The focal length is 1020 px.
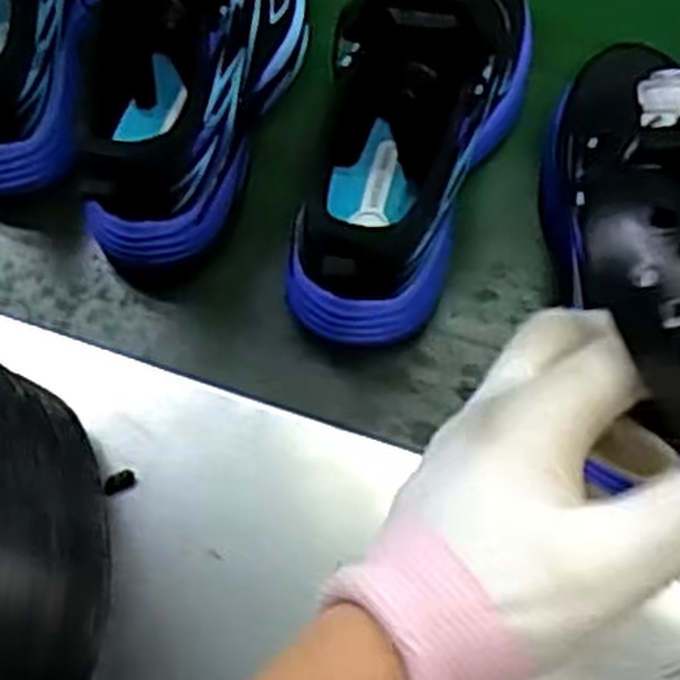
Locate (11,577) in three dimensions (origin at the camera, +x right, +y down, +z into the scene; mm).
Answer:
(-105, 76, 327)

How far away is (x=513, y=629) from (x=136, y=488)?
0.223 m

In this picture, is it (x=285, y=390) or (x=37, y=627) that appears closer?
(x=37, y=627)

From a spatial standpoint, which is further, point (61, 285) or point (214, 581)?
point (61, 285)

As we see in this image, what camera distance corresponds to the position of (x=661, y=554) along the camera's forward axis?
0.258 meters

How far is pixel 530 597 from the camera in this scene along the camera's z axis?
257mm

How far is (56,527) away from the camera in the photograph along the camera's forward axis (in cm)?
36.8

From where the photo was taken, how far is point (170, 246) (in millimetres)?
471

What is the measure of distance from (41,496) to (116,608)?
8.1 cm

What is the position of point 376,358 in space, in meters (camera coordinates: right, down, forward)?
(0.017, 0.008, 0.480)

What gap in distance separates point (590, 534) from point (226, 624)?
0.651 feet

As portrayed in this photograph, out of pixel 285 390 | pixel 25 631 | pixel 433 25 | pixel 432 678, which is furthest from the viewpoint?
pixel 285 390

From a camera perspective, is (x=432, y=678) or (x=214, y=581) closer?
(x=432, y=678)

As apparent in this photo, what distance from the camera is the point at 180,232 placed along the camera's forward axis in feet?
1.534

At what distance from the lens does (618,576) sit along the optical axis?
0.257 metres

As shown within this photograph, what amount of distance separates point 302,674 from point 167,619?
0.529ft

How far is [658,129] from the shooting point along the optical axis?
1.198 feet

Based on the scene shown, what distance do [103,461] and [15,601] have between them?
0.112 metres

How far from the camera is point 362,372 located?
47.4cm

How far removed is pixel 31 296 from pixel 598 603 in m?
0.334

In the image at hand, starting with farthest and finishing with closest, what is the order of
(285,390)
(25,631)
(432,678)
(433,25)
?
(285,390), (433,25), (25,631), (432,678)

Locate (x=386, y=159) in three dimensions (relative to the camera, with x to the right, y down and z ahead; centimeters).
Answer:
(2.1, -8.2, 46.2)

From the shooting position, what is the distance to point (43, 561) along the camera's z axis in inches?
13.95
